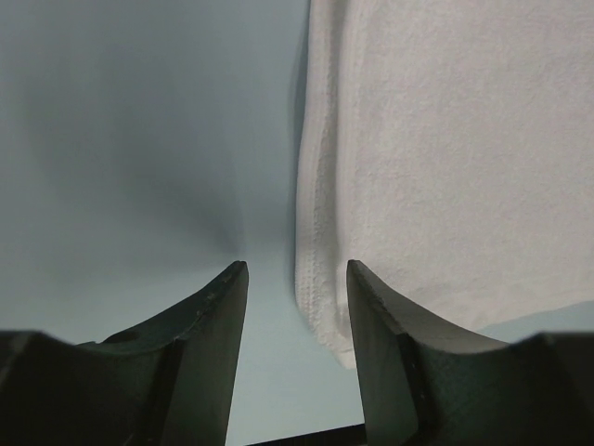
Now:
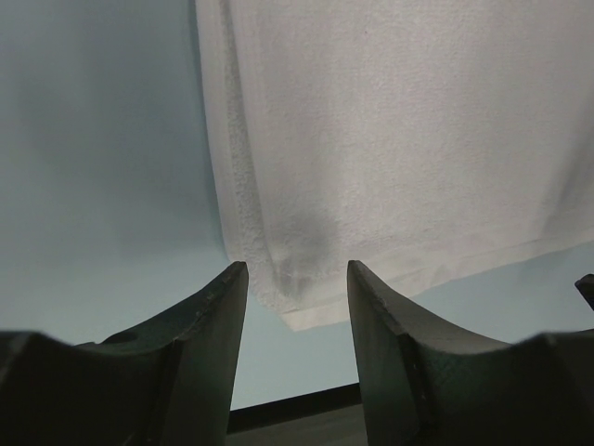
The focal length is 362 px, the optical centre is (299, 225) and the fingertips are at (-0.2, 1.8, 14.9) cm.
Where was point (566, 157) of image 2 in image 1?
out of view
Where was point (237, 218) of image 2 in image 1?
[309, 262]
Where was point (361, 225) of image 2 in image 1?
[419, 273]
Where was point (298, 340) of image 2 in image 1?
[348, 378]
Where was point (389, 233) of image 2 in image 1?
[443, 281]
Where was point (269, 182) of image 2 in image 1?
[345, 233]
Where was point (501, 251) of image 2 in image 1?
[539, 300]
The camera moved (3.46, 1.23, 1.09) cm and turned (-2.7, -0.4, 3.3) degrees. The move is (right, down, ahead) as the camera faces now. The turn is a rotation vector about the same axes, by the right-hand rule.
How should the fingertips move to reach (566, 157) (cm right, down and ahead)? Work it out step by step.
Same point in image 1: out of view, so can't triangulate
Estimated depth ≈ 19.5 cm
Right of the camera ≈ 14.6 cm
Down from the camera ≈ -3.7 cm
From the fingertips = (right, down, depth) − fingertips = (14.6, -3.7, 19.5) − (-0.2, 1.8, 14.9) = (14.8, -5.5, 4.6) cm
Would the fingertips close on that exact spot? no
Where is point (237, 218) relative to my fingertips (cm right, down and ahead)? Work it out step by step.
Same point in image 1: (309, 262)
Lens distortion: small
With the camera's turn undone = (309, 262) rotated by (2.7, 0.4, -3.3) degrees = (313, 244)
Parallax in x = 313 − 237 = 76 px
Pixels from centre = 313 − 299 = 14 px
Depth = (focal length × move right − pixels from centre × move ahead) ÷ parallax = (362 × 3.46 − 14 × 1.09) ÷ 76 = (1252.52 − 15.26) ÷ 76 = 1237.26 ÷ 76 = 16.3 cm
Right of the camera = (x − centre x) × depth ÷ focal length = (237 − 299) × 16.3 ÷ 362 = -2.8 cm
Down from the camera = (y − centre y) × depth ÷ focal length = (218 − 225) × 16.3 ÷ 362 = -0.3 cm
From the fingertips = (right, down, depth) − fingertips = (-2.8, -0.3, 16.3) − (-0.2, 1.8, 14.9) = (-2.6, -2.1, 1.4) cm
Would the fingertips close on that exact spot? no
